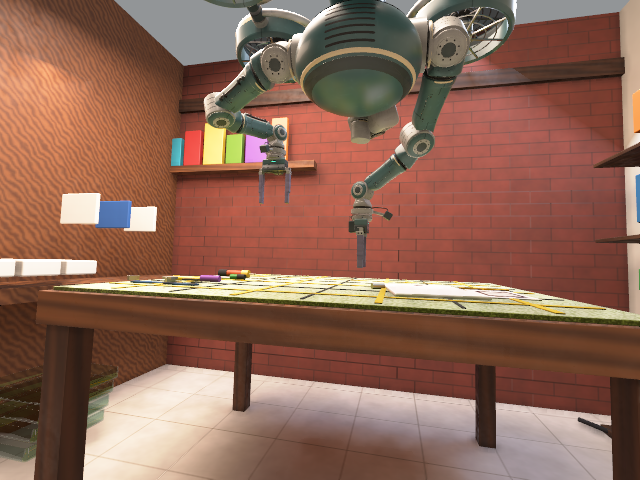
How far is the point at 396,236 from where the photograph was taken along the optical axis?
6.951 feet

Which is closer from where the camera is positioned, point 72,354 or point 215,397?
point 72,354

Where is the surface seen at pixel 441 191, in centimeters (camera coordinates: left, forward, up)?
(-78.4, 207.5, 31.3)

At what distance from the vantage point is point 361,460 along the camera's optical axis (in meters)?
1.322

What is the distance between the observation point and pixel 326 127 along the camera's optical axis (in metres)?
2.280

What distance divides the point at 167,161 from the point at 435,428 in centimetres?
244.2

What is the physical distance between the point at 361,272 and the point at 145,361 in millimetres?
1616

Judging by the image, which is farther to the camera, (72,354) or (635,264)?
(635,264)

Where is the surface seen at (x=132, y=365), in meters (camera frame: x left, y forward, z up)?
(1.235, 2.119, -0.827)

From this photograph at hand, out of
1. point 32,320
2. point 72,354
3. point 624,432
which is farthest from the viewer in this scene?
point 32,320

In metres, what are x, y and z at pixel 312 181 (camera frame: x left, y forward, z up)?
(0.053, 2.275, 0.414)

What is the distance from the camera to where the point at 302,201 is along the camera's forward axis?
2281 mm

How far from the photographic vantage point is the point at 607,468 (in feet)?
4.318

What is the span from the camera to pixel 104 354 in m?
1.912

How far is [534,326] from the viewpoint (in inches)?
21.42

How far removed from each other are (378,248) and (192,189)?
1.489m

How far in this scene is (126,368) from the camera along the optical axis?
2.071 meters

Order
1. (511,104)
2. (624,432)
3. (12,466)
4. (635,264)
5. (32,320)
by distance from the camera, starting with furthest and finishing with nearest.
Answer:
(511,104) → (635,264) → (32,320) → (12,466) → (624,432)

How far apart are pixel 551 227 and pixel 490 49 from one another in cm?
146.6

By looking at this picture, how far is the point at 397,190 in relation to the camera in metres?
2.138

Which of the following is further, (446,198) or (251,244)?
(251,244)

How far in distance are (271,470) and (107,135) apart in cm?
197.2

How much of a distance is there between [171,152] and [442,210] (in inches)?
79.54
